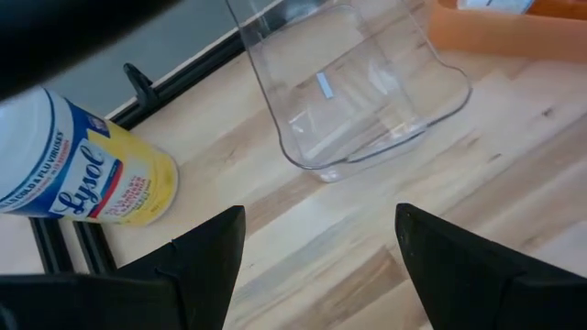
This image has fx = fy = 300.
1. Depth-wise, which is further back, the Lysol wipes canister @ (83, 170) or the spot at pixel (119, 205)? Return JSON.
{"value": "spot at pixel (119, 205)"}
